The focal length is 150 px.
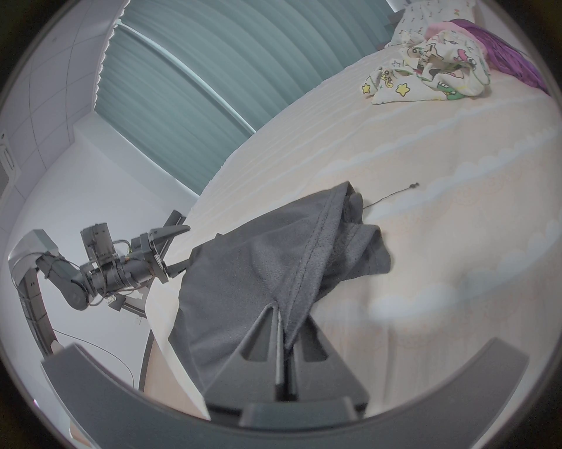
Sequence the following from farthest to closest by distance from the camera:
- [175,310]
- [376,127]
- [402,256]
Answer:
1. [175,310]
2. [376,127]
3. [402,256]

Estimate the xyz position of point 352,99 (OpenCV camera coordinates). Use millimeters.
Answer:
(170, -296, 272)

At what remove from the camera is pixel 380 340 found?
0.212 feet

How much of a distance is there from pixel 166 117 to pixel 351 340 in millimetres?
2329

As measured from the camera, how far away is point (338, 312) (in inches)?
3.60

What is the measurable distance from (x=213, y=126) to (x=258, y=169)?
1.552 m

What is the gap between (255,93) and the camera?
113.8 cm

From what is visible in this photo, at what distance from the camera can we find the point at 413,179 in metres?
0.100

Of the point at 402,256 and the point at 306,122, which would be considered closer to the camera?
the point at 402,256

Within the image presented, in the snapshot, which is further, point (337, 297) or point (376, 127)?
point (376, 127)

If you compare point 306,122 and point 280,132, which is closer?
point 306,122

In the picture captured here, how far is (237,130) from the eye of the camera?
4.779 ft

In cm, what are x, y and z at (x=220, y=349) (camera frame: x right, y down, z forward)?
(-5.6, 11.7, 11.3)

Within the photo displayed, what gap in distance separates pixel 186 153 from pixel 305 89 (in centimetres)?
166.1

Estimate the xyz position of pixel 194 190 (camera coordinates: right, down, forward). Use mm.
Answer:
(-1450, -585, 2305)

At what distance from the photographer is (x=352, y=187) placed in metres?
0.130

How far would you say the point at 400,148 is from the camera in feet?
0.403

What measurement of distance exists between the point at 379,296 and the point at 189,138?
2.202 meters

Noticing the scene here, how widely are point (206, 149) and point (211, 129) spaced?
0.966 feet

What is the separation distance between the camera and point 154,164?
1871 millimetres

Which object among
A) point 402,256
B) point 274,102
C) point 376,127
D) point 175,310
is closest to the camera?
point 402,256

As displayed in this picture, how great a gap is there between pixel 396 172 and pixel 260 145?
1.965 feet

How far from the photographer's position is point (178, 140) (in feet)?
5.166
